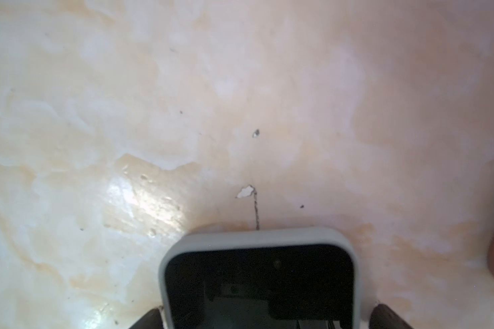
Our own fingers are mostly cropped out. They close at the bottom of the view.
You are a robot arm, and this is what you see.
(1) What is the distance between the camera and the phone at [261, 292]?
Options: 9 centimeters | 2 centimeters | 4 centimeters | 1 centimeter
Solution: 9 centimeters
